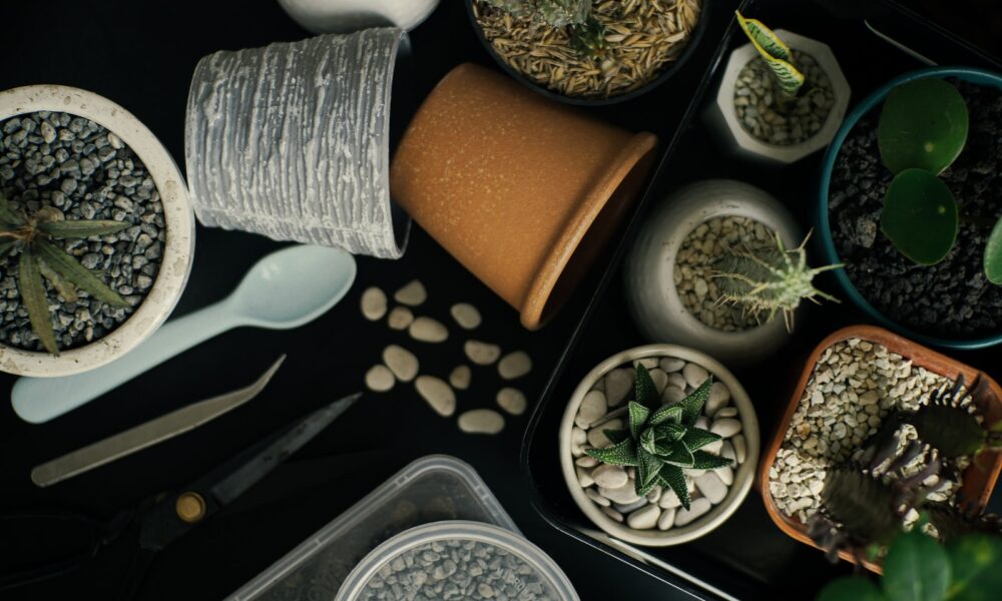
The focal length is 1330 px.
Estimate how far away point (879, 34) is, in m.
0.560
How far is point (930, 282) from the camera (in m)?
0.523
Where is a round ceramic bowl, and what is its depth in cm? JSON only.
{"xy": [739, 473], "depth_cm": 52.5}
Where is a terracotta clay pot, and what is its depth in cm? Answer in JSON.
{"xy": [516, 185], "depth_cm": 52.9}
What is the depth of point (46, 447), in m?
0.587
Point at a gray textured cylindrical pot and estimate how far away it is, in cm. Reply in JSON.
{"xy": [299, 142], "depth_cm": 52.4}
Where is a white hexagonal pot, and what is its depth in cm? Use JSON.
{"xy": [754, 144], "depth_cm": 54.7}
